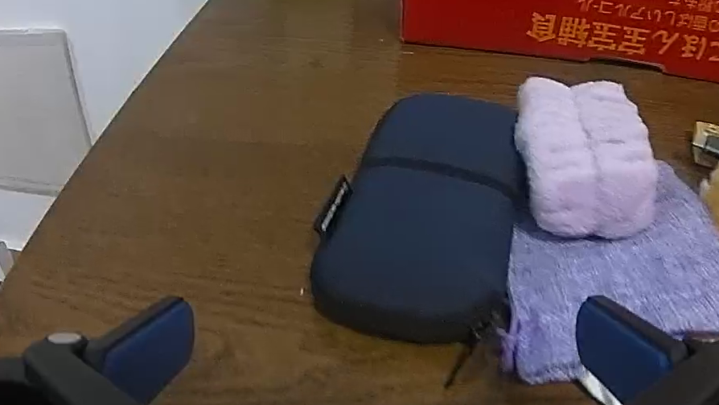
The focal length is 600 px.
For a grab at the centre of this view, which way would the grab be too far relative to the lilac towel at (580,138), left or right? left
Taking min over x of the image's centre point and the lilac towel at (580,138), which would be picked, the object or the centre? the centre
